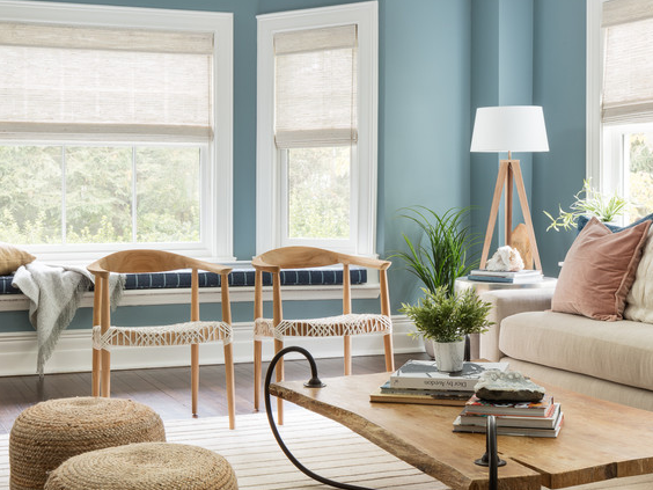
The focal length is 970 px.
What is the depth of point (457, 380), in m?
2.980
